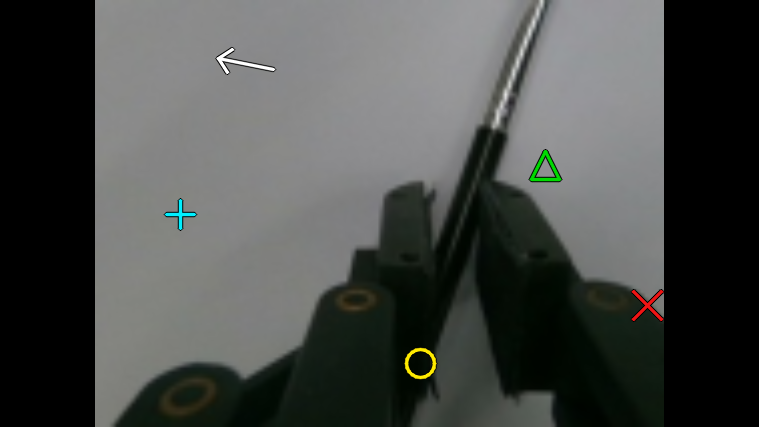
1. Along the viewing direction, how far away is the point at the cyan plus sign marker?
12.0cm.
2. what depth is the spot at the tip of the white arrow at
12.6cm.
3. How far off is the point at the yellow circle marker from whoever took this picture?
7.7cm.
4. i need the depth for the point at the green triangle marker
11.4cm.
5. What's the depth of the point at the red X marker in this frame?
6.6cm.
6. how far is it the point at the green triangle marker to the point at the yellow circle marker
6.1cm.
